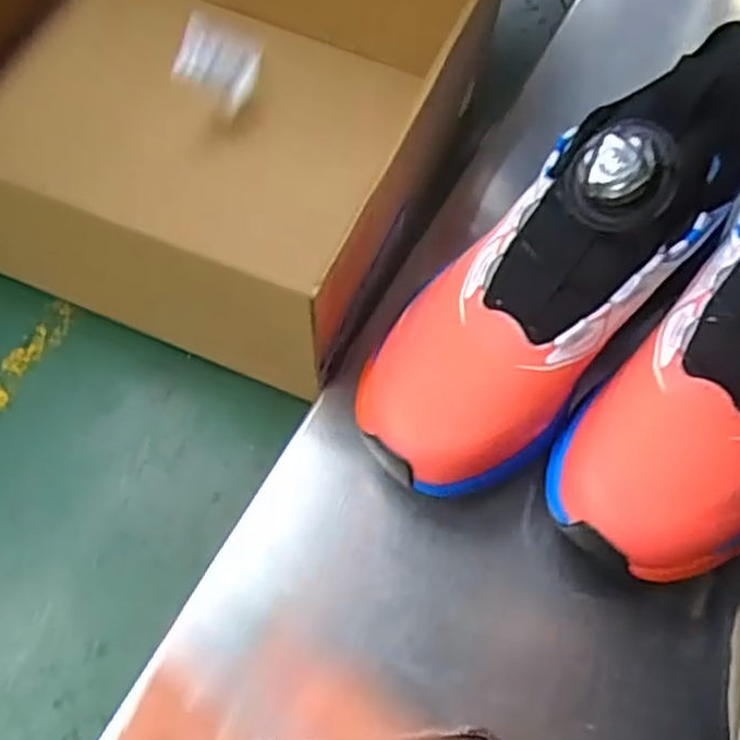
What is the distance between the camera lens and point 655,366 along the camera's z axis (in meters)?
0.324

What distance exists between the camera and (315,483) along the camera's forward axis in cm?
36.6

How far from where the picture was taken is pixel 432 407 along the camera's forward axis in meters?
0.326

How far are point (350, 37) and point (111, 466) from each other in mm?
306

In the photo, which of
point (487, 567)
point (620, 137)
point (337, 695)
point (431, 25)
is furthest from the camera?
point (431, 25)

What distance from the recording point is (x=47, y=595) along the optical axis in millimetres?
373

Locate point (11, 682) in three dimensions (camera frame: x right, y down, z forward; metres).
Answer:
(-0.166, 0.145, 0.356)

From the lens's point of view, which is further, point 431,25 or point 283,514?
point 431,25

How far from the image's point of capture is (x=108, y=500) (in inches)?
15.57

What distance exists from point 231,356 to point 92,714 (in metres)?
0.186

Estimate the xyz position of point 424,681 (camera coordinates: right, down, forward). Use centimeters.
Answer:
(2.4, 13.5, 33.1)

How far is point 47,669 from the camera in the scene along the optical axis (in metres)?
0.360

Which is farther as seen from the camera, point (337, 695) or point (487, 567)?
point (487, 567)

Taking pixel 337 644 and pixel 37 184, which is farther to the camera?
pixel 37 184

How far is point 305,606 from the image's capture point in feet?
1.124

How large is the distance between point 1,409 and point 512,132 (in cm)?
34.9

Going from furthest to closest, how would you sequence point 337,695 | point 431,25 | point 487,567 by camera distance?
point 431,25 → point 487,567 → point 337,695

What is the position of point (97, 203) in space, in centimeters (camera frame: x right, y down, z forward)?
(-16.8, -10.3, 48.5)

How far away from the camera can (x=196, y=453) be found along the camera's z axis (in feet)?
1.330

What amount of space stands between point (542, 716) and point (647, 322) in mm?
177

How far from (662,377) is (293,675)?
199 mm

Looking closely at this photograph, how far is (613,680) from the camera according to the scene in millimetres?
333

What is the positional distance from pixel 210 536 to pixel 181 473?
38 millimetres
